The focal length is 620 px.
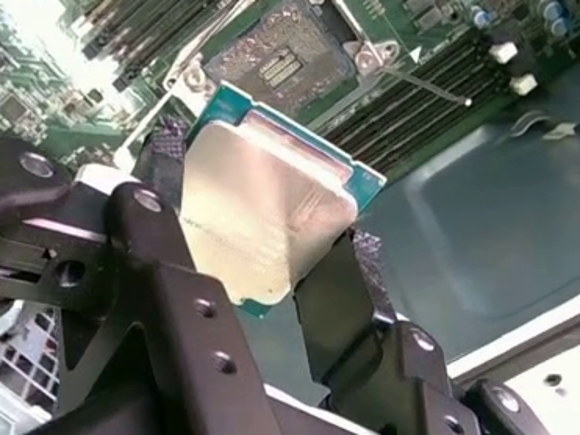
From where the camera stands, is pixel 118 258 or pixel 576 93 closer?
pixel 118 258

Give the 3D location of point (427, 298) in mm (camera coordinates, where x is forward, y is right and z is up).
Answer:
(273, 58, -35)

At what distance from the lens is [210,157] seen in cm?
13.8

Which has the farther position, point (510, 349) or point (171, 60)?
point (171, 60)

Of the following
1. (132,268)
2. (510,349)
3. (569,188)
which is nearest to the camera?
(132,268)

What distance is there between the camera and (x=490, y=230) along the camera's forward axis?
0.927ft

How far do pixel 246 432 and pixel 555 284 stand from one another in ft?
0.640

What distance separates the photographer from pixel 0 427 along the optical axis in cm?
31.4

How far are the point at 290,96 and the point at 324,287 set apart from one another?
0.190 m

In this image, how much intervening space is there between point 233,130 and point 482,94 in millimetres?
228

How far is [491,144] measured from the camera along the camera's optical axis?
1.096ft

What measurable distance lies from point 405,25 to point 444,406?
9.76 inches

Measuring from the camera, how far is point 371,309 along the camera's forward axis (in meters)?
0.131

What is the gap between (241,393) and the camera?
7.4 centimetres

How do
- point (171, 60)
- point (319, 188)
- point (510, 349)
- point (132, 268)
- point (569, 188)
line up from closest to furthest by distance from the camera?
point (132, 268)
point (319, 188)
point (510, 349)
point (569, 188)
point (171, 60)

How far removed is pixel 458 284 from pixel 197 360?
0.210m

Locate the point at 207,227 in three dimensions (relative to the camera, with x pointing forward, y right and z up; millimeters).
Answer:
(147, -20, -2)

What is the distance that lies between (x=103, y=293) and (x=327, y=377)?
54mm

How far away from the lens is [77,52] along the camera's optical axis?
30.5cm

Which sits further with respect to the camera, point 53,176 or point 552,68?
point 552,68

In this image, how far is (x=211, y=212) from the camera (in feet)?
0.476

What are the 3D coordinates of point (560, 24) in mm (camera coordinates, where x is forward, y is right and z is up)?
(313, 125, 90)

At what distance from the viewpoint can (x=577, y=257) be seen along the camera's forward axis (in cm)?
24.0
